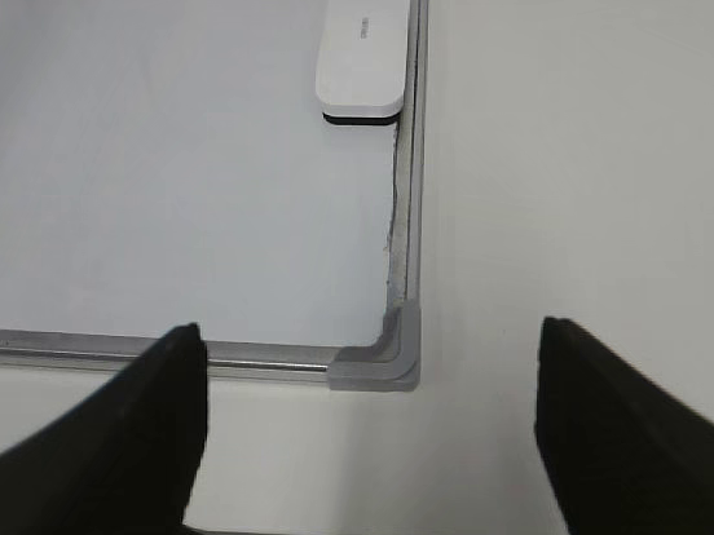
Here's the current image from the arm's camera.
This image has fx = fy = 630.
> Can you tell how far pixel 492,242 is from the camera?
Somewhere near 15.0 in.
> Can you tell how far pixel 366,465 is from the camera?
Somewhere near 12.6 in.
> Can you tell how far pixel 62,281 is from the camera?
Somewhere near 15.0 in.
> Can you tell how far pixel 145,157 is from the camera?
Somewhere near 16.9 in.
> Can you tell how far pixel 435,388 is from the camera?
Somewhere near 13.3 in.
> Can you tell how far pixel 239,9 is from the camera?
Somewhere near 19.9 in.
